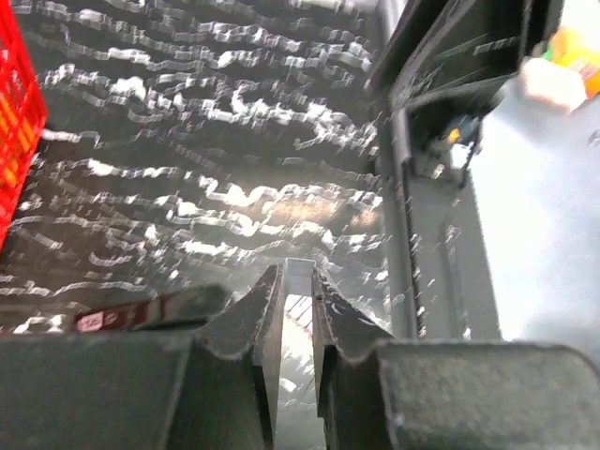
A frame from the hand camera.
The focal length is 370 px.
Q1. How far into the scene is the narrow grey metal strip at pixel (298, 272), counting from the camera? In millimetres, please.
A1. about 147 mm

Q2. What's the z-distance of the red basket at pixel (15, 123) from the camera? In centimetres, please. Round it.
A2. about 35 cm

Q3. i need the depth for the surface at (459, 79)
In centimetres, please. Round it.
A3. about 23 cm

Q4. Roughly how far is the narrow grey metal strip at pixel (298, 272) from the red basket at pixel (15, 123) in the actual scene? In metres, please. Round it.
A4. about 0.36 m

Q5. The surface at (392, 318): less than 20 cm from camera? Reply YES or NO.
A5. NO

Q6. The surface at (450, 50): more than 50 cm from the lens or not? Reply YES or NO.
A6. NO

